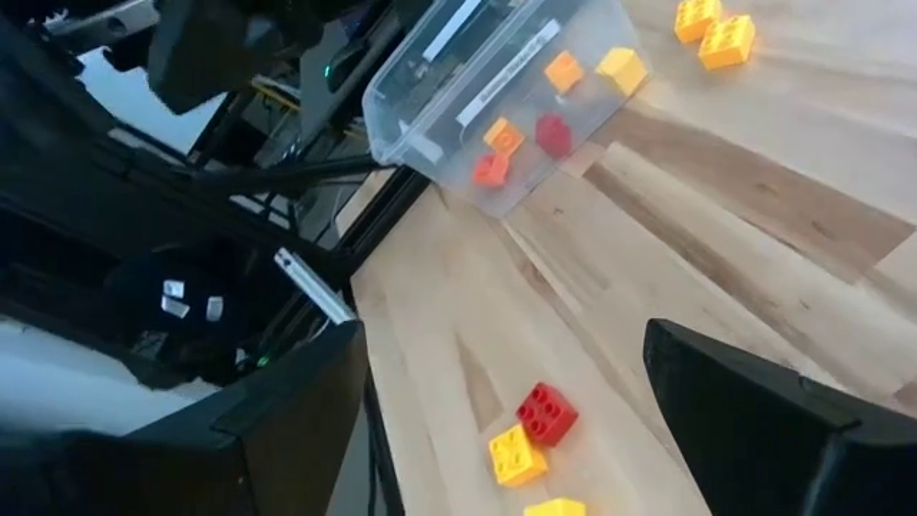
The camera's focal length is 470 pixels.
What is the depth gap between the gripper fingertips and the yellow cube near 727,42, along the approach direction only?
30.3 centimetres.

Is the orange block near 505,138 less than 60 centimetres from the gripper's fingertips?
Yes.

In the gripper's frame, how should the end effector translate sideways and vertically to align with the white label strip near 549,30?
Right: 5.5 centimetres, up: 9.5 centimetres.

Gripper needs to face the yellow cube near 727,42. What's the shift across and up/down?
Right: 19.3 centimetres, up: 8.7 centimetres.

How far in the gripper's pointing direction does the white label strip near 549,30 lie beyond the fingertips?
31.5 centimetres.

